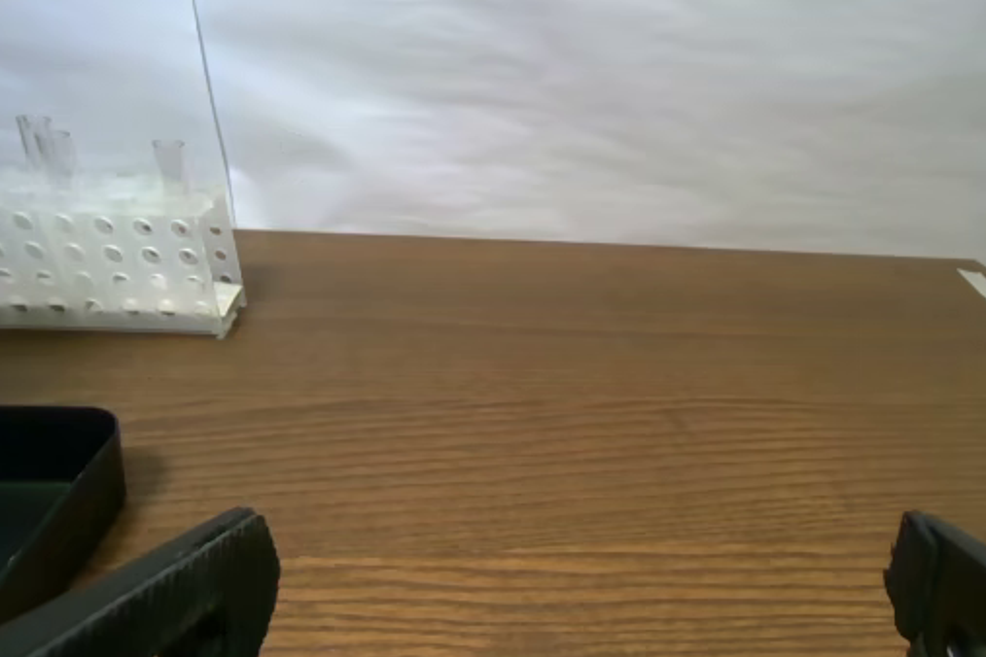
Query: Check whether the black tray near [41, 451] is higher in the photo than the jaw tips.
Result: Yes.
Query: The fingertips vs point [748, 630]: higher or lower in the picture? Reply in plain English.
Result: In the picture, the fingertips appear higher than point [748, 630].
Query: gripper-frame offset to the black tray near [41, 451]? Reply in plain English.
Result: The hand-frame displacement from the fingertips to the black tray near [41, 451] is 26.0 cm to the left, 11.0 cm down and 16.4 cm forward.
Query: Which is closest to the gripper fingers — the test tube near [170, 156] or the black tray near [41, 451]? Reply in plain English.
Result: Between the test tube near [170, 156] and the black tray near [41, 451], my fingertips are closest to the black tray.
